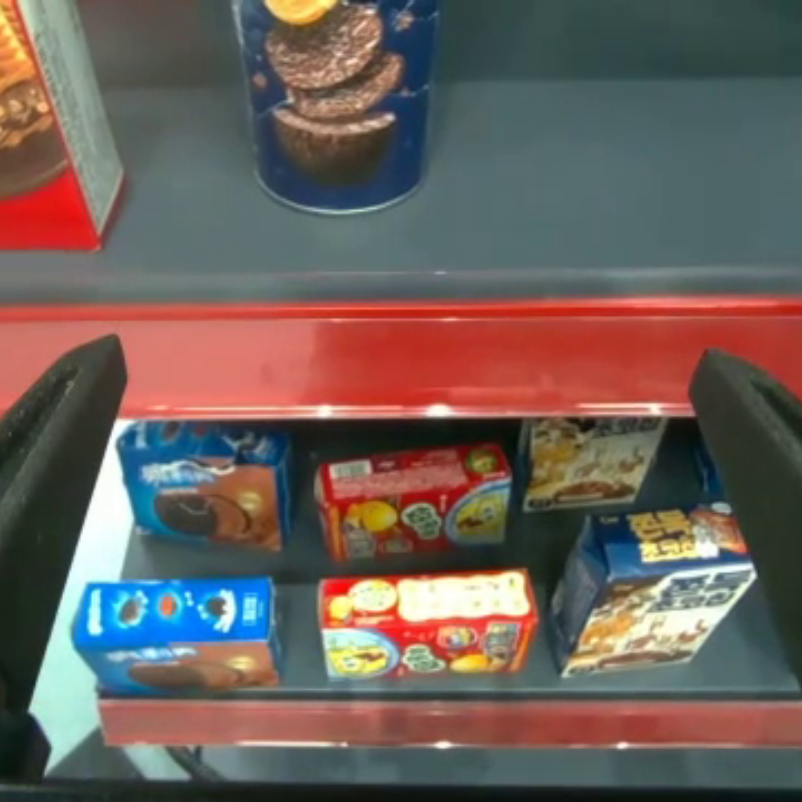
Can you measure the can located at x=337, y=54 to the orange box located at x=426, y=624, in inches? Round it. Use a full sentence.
Measured in 3D, the distance from the can located at x=337, y=54 to the orange box located at x=426, y=624 is 16 inches.

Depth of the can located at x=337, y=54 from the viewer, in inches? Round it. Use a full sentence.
Looking through the camera, the can located at x=337, y=54 is about 9 inches away.

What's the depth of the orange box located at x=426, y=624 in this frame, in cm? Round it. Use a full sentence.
The orange box located at x=426, y=624 appears at a camera distance of 53 centimeters.

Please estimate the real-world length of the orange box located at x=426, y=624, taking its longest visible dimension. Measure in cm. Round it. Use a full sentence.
The estimate for the length of the orange box located at x=426, y=624 is 16 centimeters.

